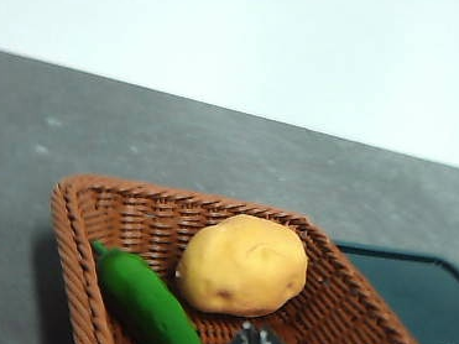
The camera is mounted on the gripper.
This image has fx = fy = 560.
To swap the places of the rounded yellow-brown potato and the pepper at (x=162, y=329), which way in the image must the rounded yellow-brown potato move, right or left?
left
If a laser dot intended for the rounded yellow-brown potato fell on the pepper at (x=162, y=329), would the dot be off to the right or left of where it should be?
left
